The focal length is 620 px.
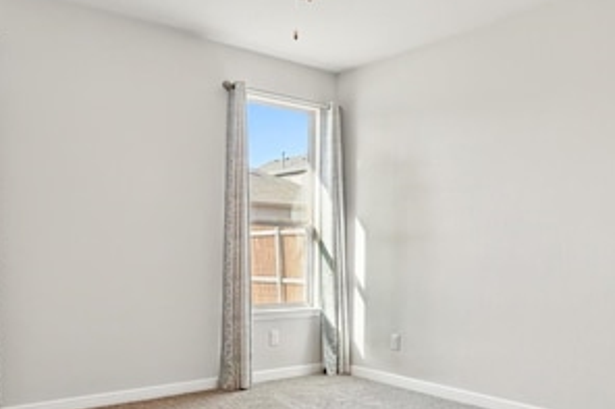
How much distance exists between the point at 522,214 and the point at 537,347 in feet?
2.74

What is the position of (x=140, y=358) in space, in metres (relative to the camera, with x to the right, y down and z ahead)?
(-1.14, 1.05, 4.10)

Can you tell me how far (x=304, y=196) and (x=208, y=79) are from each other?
4.30ft

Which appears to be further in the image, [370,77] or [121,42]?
[370,77]

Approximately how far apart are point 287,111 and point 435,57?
4.17 ft

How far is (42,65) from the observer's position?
3.82m

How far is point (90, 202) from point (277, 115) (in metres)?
1.79

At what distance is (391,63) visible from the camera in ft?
16.2

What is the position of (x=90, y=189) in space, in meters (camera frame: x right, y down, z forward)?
(-1.39, -0.09, 3.95)

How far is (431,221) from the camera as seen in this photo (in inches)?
178

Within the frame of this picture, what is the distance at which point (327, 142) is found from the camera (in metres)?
5.20

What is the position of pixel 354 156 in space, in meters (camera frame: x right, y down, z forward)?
(0.38, -0.38, 5.17)

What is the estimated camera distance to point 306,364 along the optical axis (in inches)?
197

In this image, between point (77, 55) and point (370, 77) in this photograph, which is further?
point (370, 77)

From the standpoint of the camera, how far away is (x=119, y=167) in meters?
4.09

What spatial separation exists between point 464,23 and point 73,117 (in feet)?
8.56

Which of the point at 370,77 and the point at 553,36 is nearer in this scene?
the point at 553,36

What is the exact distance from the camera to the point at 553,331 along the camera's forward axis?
3742 millimetres

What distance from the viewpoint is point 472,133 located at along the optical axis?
4.32m

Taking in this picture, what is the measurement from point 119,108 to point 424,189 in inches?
87.2

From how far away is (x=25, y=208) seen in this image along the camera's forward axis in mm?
3685
